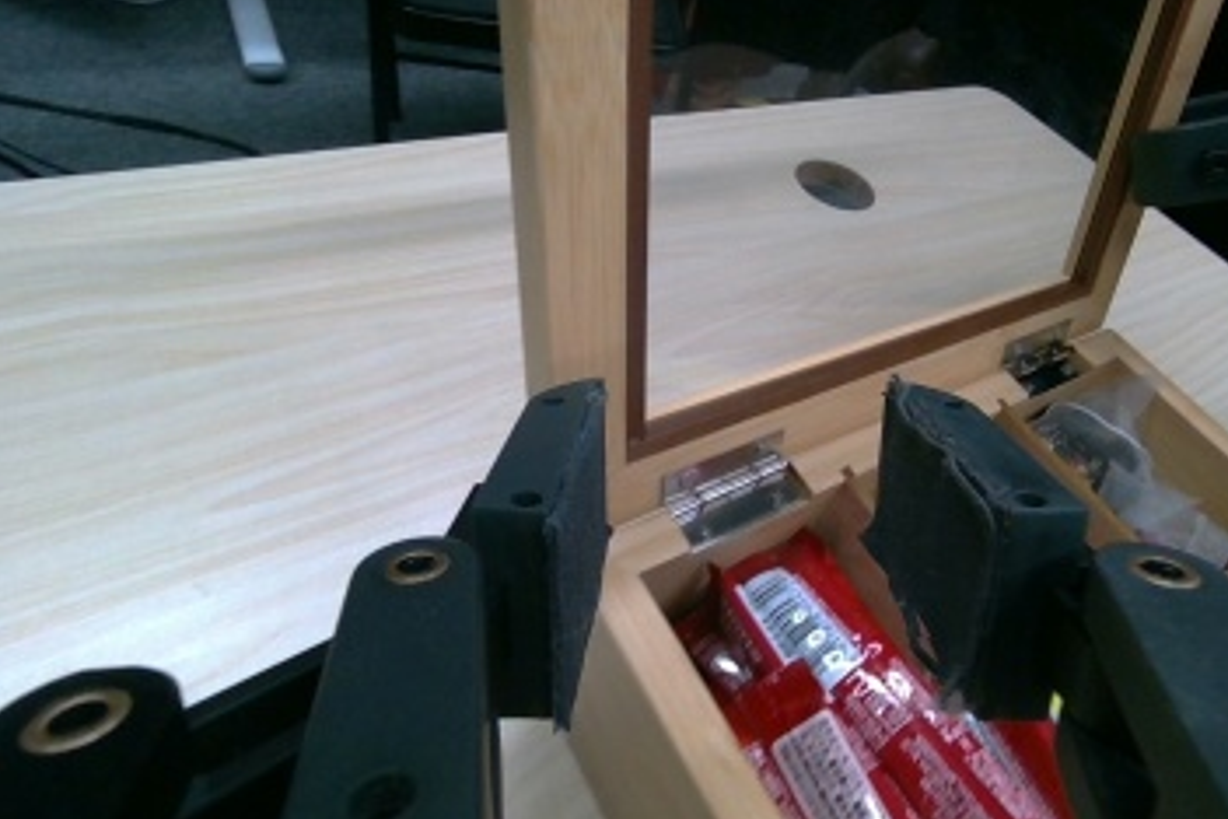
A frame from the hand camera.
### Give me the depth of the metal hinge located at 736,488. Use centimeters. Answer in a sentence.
From the look of it, the metal hinge located at 736,488 is 19.3 cm from the camera.

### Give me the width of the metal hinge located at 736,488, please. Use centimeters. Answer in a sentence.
The breadth of the metal hinge located at 736,488 is about 1.8 cm.

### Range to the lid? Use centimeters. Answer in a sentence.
The camera sees the lid at a depth of 18.4 cm.

